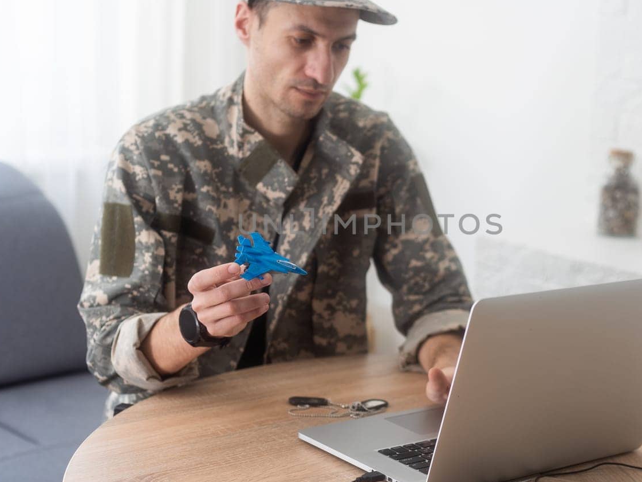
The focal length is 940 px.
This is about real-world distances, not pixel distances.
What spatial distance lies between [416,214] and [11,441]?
0.99 metres

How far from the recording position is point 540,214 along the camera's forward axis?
2842 mm

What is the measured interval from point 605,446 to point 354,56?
2.41 m

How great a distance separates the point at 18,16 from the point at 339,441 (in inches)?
76.8

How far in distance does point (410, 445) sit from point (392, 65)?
220 cm

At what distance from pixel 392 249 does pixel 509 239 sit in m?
0.84

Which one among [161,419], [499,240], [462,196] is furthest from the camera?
[462,196]

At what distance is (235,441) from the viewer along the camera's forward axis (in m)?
1.27

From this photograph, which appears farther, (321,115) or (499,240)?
(499,240)

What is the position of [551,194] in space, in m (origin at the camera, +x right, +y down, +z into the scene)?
(0.70, -0.14, 2.80)

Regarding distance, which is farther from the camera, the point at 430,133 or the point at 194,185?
the point at 430,133

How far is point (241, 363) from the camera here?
1.82m

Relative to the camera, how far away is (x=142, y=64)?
3014 mm

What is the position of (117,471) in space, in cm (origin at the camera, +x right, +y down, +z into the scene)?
(-25, 28, 116)

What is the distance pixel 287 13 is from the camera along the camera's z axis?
169 centimetres

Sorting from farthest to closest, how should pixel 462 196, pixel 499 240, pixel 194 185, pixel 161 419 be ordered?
pixel 462 196 → pixel 499 240 → pixel 194 185 → pixel 161 419

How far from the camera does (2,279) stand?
2.33 meters

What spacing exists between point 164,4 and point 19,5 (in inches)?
19.1

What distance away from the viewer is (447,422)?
3.40ft

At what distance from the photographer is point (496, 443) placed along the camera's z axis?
110cm

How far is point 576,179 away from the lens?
272cm

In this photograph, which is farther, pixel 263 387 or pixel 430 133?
pixel 430 133

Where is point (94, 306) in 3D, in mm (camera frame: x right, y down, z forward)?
(-371, 107, 1558)
